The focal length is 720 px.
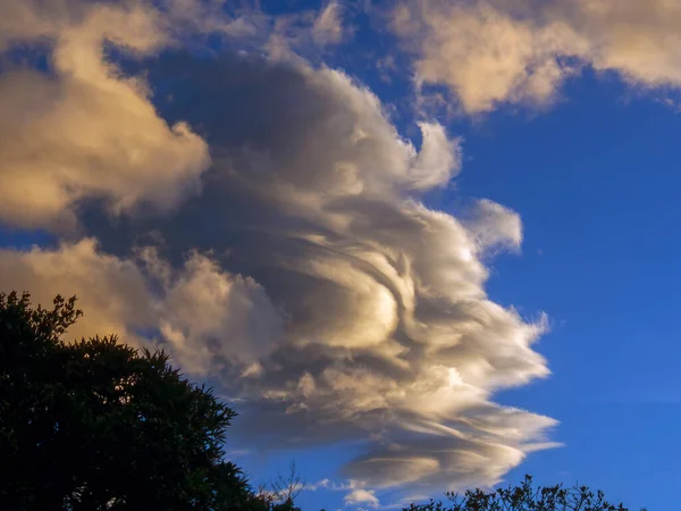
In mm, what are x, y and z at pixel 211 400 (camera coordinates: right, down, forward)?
(-6400, 7189, 35656)

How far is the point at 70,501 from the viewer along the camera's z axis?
105 ft

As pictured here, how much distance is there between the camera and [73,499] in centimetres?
3209

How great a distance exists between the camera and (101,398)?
33.5 meters

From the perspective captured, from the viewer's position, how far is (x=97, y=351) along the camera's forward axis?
3491 centimetres

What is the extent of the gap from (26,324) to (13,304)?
1.09m

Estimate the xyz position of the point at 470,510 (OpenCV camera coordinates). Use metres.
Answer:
(8.52, 16.70, 47.03)

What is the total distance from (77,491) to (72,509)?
2.59 feet

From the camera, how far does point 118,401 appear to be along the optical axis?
33.8 metres

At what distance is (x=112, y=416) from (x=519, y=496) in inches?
1080

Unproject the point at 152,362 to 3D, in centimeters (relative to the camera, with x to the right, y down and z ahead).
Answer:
(-924, 528, 3531)

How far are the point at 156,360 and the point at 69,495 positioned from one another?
716 cm

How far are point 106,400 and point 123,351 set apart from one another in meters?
2.56

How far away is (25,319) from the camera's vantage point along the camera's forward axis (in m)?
33.9

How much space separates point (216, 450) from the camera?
114ft

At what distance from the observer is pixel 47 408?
3170 cm

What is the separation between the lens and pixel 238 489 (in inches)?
1357

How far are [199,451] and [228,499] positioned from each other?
8.65ft
